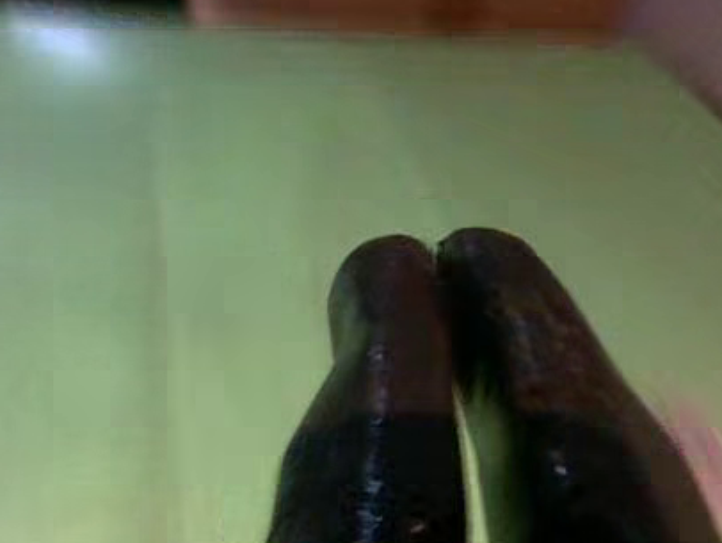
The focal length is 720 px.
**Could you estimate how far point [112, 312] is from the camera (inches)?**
~10.0in

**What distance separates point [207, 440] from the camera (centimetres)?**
~22.2cm

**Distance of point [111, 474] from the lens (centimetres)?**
~20.9cm

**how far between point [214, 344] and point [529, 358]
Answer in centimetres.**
~19.6cm

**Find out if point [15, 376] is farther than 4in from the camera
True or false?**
True

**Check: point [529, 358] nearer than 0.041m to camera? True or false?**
False

